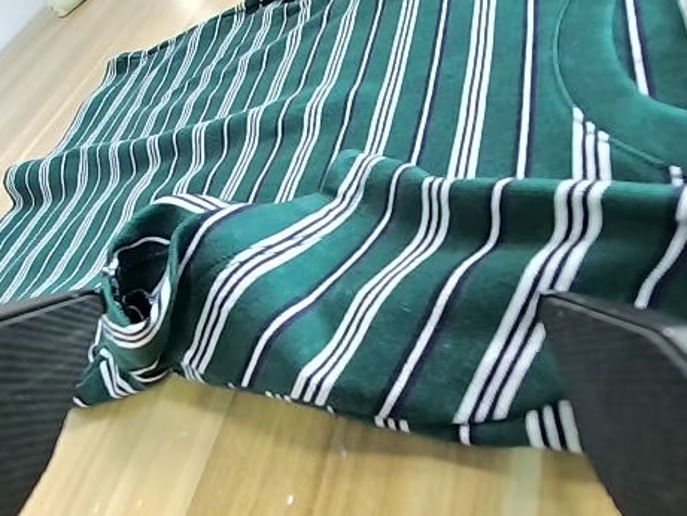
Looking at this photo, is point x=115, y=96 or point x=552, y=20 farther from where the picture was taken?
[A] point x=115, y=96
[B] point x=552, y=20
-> A
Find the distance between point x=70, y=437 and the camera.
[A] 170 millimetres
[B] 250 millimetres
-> A
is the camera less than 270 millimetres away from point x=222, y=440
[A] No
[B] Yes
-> B
